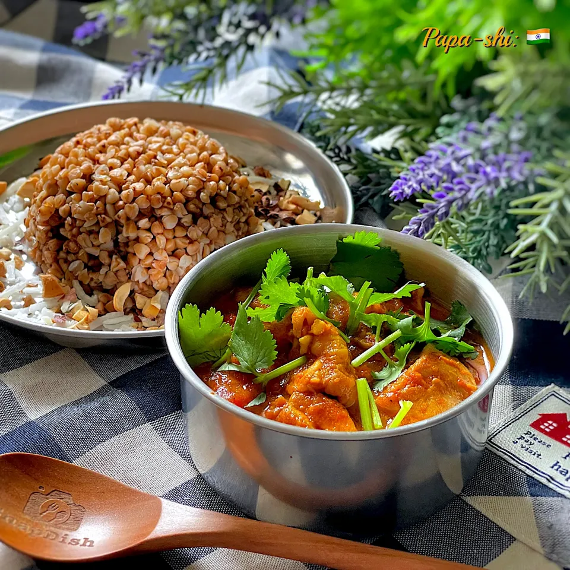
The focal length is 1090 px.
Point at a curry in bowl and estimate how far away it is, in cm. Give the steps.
Location: (337, 343)
Edges: (180, 336), (487, 350)
Size in pixels = sqrt((487 - 180)**2 + (350 - 336)**2) = 307 px
Physical size ~ 11.5 cm
Distance = focal length * physical size / size in pixels = 1090 * 11.5 / 307 = 40.8 cm
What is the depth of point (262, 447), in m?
0.371
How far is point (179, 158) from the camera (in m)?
0.500
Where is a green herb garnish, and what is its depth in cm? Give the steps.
Location: (256, 350)
Edges: (234, 323), (278, 375)
Size in pixels = sqrt((278 - 234)**2 + (375 - 323)**2) = 68 px
Physical size ~ 2.5 cm
Distance = focal length * physical size / size in pixels = 1090 * 2.5 / 68 = 40.1 cm
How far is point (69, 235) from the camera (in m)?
0.485
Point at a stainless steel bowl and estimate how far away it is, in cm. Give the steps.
Location: (332, 457)
Edges: (182, 400), (488, 412)
Size in pixels = sqrt((488 - 182)**2 + (412 - 400)**2) = 306 px
Physical size ~ 10.9 cm
Distance = focal length * physical size / size in pixels = 1090 * 10.9 / 306 = 38.8 cm
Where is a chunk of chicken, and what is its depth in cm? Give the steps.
Location: (427, 387)
Edges: (378, 408), (467, 369)
Size in pixels = sqrt((467 - 378)**2 + (408 - 369)**2) = 97 px
Physical size ~ 3.5 cm
Distance = focal length * physical size / size in pixels = 1090 * 3.5 / 97 = 39.3 cm
